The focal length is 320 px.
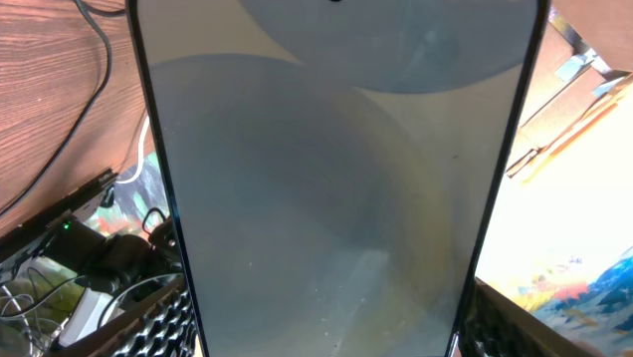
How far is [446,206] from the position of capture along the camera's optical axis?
0.240 feet

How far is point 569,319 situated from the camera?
1174 mm

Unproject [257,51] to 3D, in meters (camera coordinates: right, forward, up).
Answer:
(-0.011, 0.063, 0.025)

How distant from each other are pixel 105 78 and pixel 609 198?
48.93 inches

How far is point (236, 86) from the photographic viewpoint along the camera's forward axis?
0.065 metres

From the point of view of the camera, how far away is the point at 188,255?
81 millimetres

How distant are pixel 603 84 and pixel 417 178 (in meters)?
1.012

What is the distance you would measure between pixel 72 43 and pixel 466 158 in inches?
14.80

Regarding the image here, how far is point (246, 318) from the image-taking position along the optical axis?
8.9cm

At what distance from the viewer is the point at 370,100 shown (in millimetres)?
65

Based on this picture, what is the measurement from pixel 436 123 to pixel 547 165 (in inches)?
41.23

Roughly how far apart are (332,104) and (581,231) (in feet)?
4.125

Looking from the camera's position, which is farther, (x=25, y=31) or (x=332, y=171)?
(x=25, y=31)

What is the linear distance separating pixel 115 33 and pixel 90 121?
0.449 feet

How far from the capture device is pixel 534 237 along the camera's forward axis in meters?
1.037

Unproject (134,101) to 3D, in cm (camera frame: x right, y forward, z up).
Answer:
(-28.7, 50.8, 12.2)

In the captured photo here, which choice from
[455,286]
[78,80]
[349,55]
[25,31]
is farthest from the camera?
[78,80]

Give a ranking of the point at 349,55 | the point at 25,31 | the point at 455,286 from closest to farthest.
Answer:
1. the point at 349,55
2. the point at 455,286
3. the point at 25,31

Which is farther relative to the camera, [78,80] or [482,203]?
[78,80]

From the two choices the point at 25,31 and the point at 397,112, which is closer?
the point at 397,112

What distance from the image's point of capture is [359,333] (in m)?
0.091

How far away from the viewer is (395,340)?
0.091 m

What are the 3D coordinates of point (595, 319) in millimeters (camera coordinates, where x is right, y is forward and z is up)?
(996, 1143, -503)
